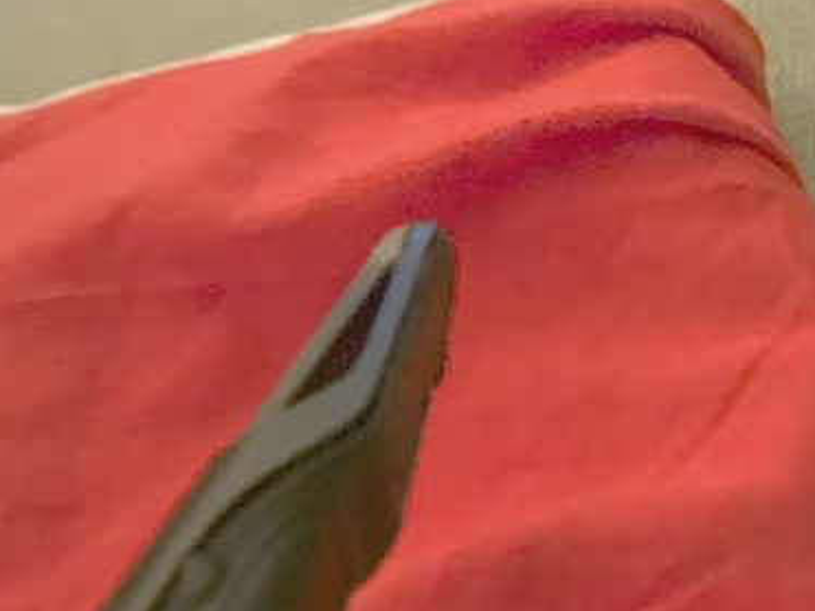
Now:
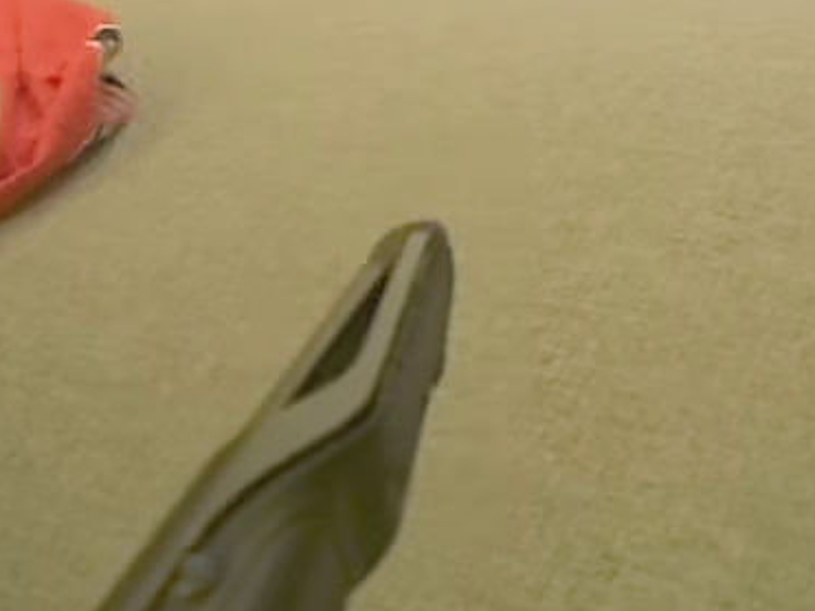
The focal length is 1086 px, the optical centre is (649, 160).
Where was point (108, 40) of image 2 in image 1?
out of view
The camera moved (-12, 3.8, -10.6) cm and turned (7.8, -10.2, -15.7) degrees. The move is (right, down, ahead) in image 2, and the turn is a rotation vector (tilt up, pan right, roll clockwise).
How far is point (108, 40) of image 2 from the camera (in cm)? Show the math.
Match in image 1: out of view, so can't triangulate
Estimated depth ≈ 44.2 cm
